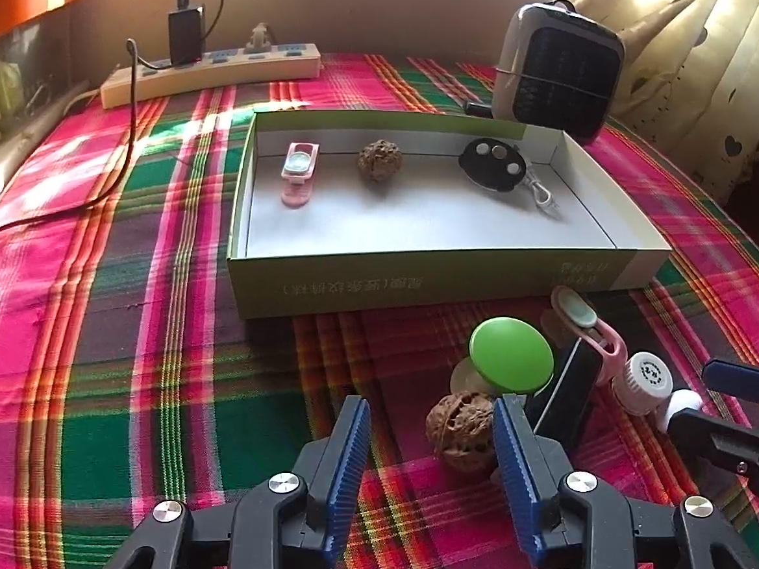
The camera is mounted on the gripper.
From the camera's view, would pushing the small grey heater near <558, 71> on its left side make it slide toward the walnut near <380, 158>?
No
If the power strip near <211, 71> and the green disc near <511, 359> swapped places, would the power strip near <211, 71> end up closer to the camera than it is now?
Yes
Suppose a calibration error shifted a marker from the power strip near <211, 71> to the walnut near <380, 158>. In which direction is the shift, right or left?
Right
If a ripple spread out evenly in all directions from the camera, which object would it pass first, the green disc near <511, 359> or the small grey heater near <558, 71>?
The green disc
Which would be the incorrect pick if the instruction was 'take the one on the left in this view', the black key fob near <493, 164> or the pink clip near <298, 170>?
The black key fob
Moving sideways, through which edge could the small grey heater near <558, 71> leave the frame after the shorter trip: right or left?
Right
